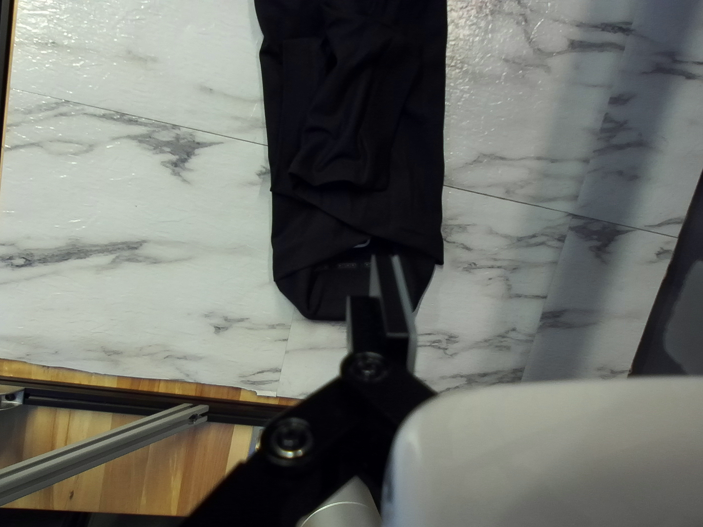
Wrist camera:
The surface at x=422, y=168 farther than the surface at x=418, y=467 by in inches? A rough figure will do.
19 inches.
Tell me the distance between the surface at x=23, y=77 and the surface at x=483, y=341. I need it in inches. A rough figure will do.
22 inches.
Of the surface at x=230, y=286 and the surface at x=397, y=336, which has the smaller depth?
The surface at x=397, y=336.
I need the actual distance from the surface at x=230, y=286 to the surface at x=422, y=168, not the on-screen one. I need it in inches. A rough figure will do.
10 inches.
